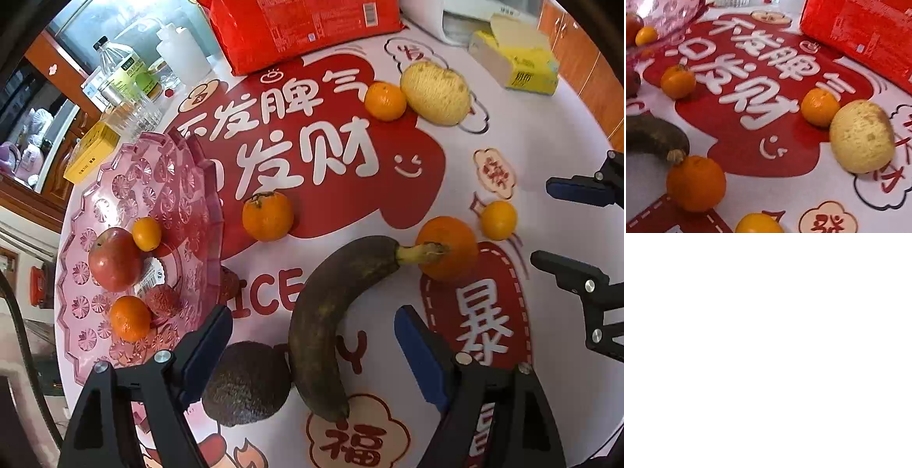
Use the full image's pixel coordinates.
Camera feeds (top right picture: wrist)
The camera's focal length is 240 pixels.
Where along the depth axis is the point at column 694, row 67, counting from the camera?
0.307 meters.

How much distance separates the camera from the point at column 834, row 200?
0.199 meters.

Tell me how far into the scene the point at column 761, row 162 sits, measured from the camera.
0.216 meters.

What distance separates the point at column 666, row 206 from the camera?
0.173 meters.

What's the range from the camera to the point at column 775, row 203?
0.189 meters.

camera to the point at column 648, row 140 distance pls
0.188 meters.

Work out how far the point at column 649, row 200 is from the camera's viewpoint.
0.174 meters.

